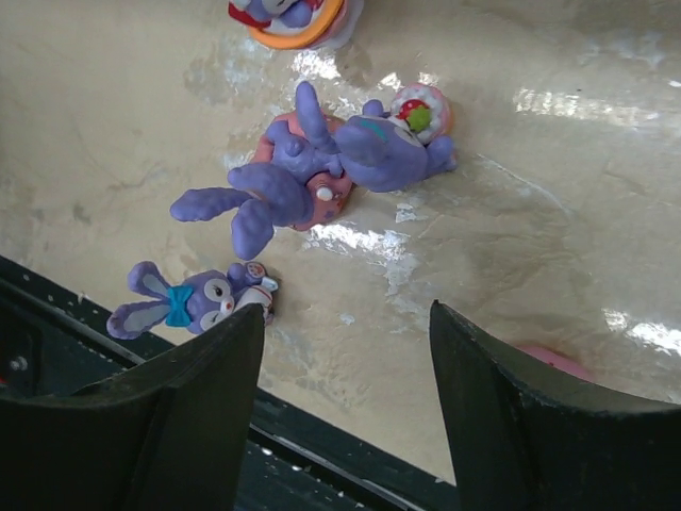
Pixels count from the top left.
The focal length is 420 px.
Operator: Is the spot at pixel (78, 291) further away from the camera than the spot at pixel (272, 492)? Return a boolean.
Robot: true
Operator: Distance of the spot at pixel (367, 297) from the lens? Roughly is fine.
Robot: ~23 centimetres
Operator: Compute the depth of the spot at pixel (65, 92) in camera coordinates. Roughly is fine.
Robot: ~31 centimetres
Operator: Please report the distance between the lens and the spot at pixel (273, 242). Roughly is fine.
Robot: ~25 centimetres
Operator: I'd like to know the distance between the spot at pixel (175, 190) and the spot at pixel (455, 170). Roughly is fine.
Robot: ~19 centimetres
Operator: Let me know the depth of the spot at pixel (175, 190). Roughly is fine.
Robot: ~28 centimetres
